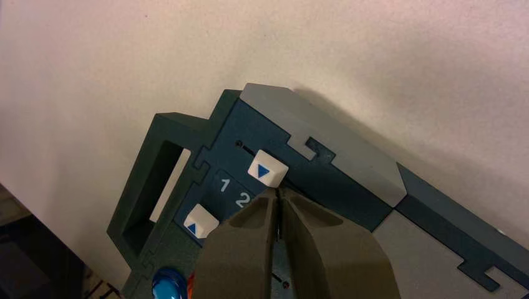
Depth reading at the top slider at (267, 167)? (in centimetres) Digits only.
13.6

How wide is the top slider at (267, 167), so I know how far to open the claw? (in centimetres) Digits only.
1.9

